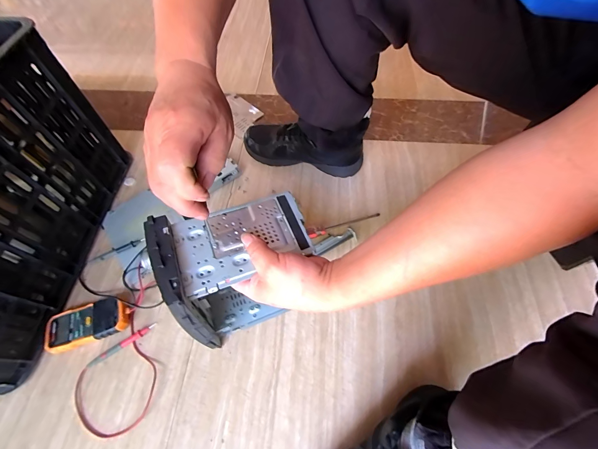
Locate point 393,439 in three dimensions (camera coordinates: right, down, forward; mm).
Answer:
(104, 237, 313)

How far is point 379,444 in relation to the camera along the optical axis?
32.8cm

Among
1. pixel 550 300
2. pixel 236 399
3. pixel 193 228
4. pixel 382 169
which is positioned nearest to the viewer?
pixel 193 228

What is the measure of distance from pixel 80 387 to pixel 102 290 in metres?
0.149

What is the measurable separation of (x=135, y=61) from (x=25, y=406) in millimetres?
876

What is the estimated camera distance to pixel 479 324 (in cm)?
46.2

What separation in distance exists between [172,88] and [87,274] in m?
0.450

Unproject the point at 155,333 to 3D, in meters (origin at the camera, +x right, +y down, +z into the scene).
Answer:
(-0.236, 0.179, 0.466)

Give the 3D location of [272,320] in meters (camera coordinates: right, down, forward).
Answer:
(-0.045, 0.160, 0.469)

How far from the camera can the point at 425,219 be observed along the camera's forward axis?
246 mm

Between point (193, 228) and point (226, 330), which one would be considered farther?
point (226, 330)

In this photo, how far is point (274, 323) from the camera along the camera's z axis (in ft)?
1.537

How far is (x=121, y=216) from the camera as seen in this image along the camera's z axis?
0.579 metres

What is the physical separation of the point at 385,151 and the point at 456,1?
15.43 inches

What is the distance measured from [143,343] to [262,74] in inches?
28.40

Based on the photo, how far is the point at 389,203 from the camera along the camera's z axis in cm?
57.5

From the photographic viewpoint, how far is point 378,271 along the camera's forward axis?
259 mm

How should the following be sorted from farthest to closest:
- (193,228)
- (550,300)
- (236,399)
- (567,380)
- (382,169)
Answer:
(382,169) > (550,300) > (236,399) > (193,228) > (567,380)

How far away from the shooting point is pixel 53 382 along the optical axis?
1.422 ft

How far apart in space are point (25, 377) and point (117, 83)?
71.7cm

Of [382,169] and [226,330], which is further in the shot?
[382,169]

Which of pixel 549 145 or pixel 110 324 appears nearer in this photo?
pixel 549 145

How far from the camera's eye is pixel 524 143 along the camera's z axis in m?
0.216
